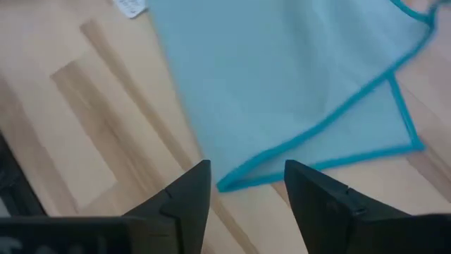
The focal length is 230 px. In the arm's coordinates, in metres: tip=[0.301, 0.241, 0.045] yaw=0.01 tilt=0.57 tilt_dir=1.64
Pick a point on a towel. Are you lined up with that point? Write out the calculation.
Towel: pixel (285, 64)
Where the gripper would land: (244, 170)
Error right in the image ≈ 0.036 m
Error up in the image ≈ 0.087 m
Image right, in the arm's axes = (cos(yaw), sin(yaw)) = (cos(0.01), sin(0.01)) = (1.000, 0.010)
Image up, in the arm's axes = (-sin(yaw), cos(yaw)) = (-0.010, 1.000)
Move = error right × image right + error up × image up = 0.036 × (1.000, 0.010) + 0.087 × (-0.010, 1.000) = (0.035, 0.087) m
New position = tip + move = (0.301, 0.241) + (0.035, 0.087) = (0.336, 0.328) m
Distance to move = √(0.035² + 0.087²) = 0.094 m
Lined up (within 0.02 m)? 0.094 ≥ 0.02, so no
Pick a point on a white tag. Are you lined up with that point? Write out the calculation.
White tag: pixel (132, 10)
Where the gripper would land: (244, 170)
Error right in the image ≈ -0.099 m
Error up in the image ≈ 0.140 m
Image right, in the arm's axes = (cos(yaw), sin(yaw)) = (cos(0.01), sin(0.01)) = (1.000, 0.010)
Image up, in the arm's axes = (-sin(yaw), cos(yaw)) = (-0.010, 1.000)
Move = error right × image right + error up × image up = -0.099 × (1.000, 0.010) + 0.140 × (-0.010, 1.000) = (-0.100, 0.139) m
New position = tip + move = (0.301, 0.241) + (-0.100, 0.139) = (0.201, 0.380) m
Distance to move = √((-0.100)² + 0.139²) = 0.171 m
Lined up (within 0.02 m)? 0.171 ≥ 0.02, so no
